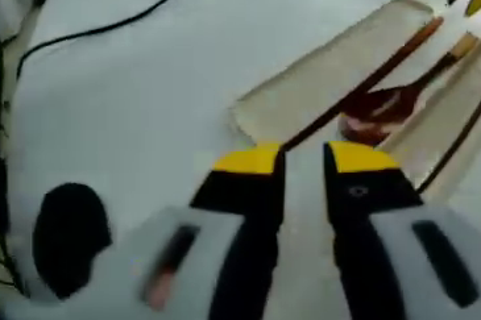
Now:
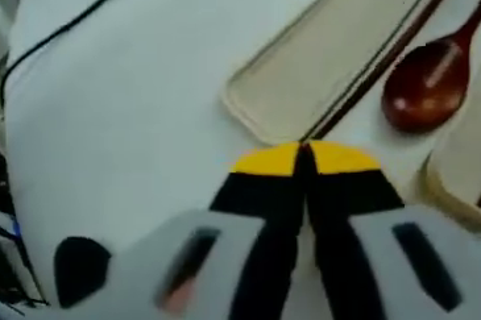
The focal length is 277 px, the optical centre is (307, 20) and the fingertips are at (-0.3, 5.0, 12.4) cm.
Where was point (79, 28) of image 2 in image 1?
[99, 38]
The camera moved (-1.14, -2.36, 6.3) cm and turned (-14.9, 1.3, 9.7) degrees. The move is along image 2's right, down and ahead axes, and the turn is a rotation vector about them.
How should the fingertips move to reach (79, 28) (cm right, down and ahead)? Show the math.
Same point in image 1: (99, 38)
Lens distortion: too large to triangulate
Depth by eye: about 22.6 cm
Right of the camera: about -24.9 cm
Down from the camera: about 0.8 cm
Offset = (right, down, depth) - fingertips = (-24.9, 0.8, 22.6) - (-0.3, 5.0, 12.4) = (-24.6, -4.2, 10.2) cm
Would closing now pinch that exact spot? no
